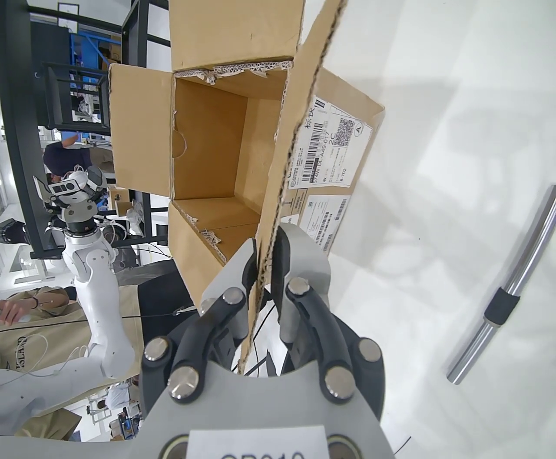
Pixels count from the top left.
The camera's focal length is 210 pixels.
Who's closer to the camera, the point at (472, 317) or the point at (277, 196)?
the point at (277, 196)
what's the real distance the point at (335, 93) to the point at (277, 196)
5.9 in
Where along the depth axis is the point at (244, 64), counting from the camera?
8.0 in
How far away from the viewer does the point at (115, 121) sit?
15.1 in
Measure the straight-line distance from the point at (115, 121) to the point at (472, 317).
24.1 in
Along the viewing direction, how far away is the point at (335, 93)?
7.4 in
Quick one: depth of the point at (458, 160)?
8.0 in
